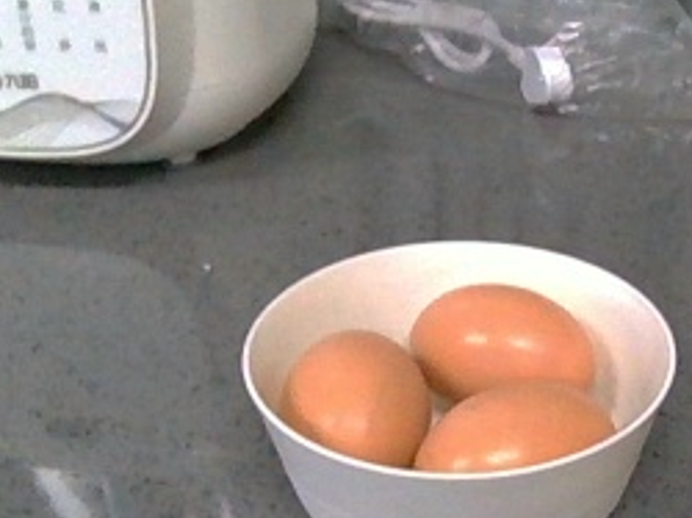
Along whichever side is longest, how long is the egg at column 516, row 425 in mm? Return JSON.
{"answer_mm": 48}
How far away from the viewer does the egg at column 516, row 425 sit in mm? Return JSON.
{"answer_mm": 278}
